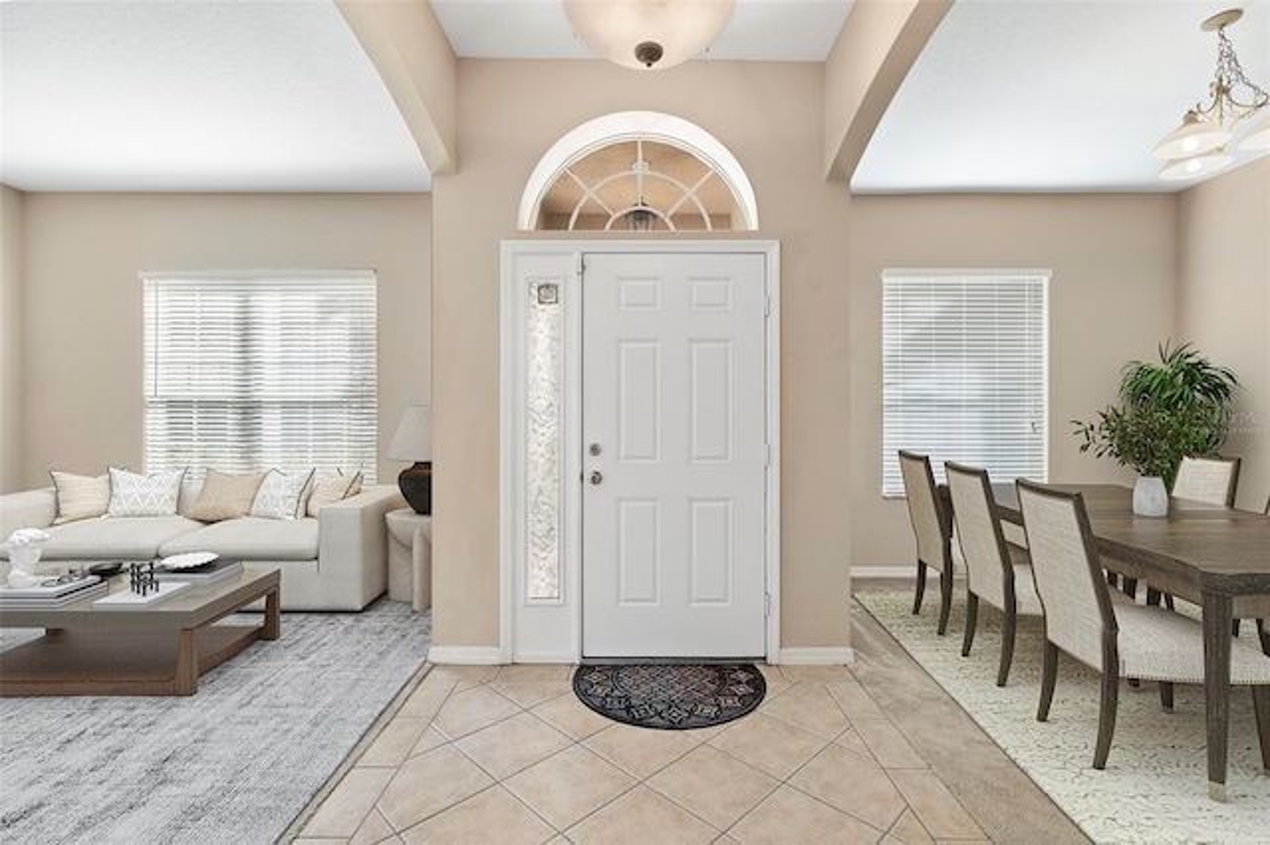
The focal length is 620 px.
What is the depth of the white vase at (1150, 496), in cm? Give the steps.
Endpoints: (1150, 475), (1150, 518)
True size ≈ 20.2 cm
Size in pixels = 518 - 475 = 43 px
Depth = focal length · true size / size in pixels = 620 · 20.2 / 43 = 291.3 cm
